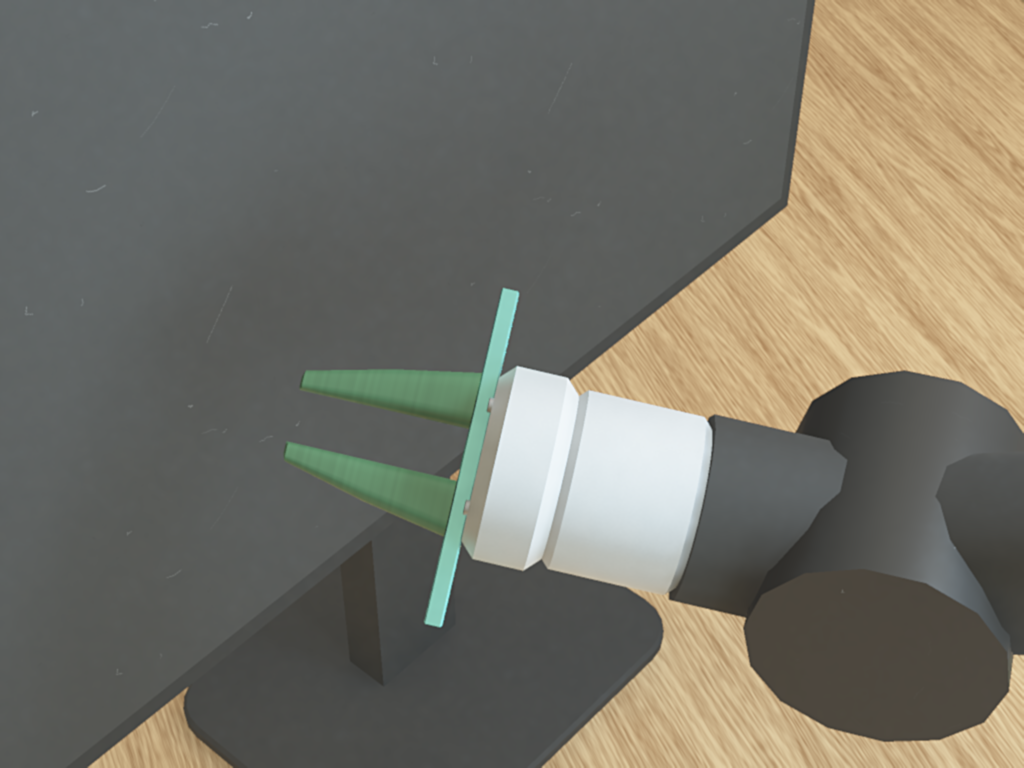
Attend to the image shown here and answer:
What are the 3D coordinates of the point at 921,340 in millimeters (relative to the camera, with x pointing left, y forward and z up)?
(-261, 1138, 28)

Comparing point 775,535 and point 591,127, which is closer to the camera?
point 775,535

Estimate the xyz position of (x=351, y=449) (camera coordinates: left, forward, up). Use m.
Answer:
(0.070, 0.780, -0.029)

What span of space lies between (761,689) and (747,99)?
1.010 ft

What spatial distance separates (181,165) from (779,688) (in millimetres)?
269

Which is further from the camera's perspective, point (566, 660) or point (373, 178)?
point (566, 660)

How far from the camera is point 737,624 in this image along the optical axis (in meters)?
0.973

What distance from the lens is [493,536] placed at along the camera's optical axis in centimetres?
57.6

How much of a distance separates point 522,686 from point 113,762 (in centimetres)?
21.2

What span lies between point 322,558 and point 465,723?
0.518 feet

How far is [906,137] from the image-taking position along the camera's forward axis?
1.294 meters

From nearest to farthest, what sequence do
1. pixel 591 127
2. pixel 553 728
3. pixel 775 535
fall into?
pixel 775 535 < pixel 591 127 < pixel 553 728

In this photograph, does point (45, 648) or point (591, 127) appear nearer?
point (45, 648)

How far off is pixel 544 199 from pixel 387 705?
0.939ft

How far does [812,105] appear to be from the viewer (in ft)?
4.339

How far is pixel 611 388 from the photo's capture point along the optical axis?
43.54 inches

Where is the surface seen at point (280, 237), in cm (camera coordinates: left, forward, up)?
(8.7, 67.3, 5.5)

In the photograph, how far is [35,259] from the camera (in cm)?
58.1

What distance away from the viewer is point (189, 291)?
64.7cm

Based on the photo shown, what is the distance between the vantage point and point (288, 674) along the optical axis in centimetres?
93.6

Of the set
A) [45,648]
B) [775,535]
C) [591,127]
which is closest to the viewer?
[775,535]

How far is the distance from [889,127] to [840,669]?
0.795m

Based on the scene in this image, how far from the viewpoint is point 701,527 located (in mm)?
569
